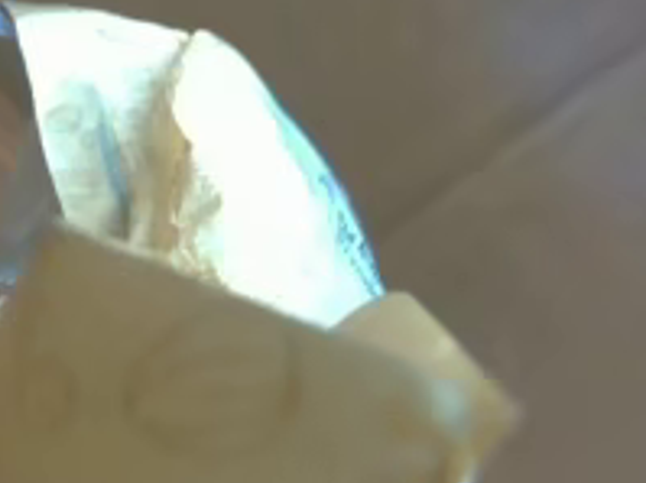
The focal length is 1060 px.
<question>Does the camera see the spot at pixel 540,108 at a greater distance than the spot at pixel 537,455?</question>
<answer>Nope</answer>
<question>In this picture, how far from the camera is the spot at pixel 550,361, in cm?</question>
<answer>30.5 cm</answer>
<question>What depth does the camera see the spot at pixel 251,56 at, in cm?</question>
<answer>29.9 cm</answer>
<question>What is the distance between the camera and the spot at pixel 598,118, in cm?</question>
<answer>27.0 cm</answer>
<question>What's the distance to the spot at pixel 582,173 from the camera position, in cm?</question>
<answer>27.8 cm</answer>
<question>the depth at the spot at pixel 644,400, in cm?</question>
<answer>29.9 cm</answer>
